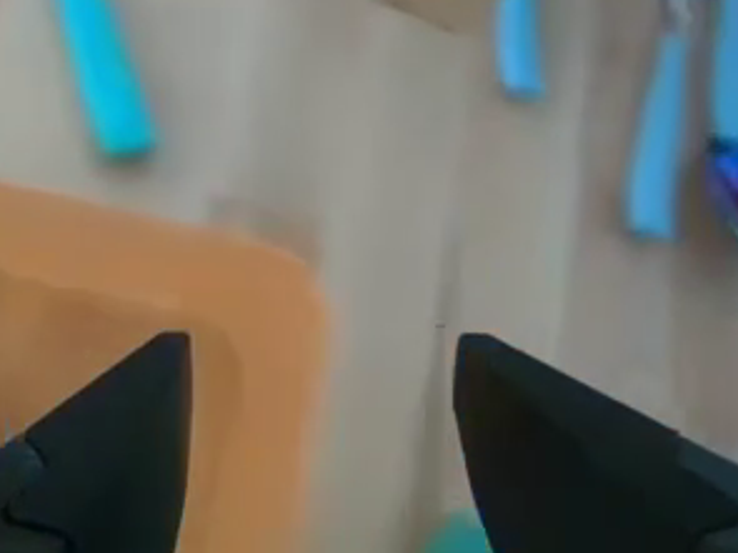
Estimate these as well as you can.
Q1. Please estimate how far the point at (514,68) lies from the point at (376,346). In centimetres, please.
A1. around 12.1 cm

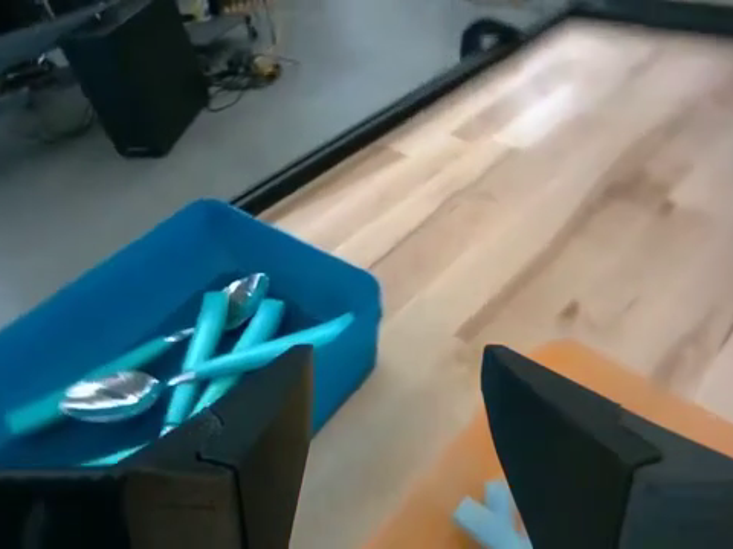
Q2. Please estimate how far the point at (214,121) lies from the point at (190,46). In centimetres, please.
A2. around 39.5 cm

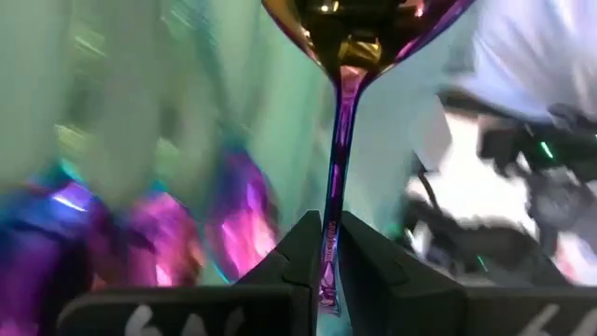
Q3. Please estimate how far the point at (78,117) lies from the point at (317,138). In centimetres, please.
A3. around 13.5 cm

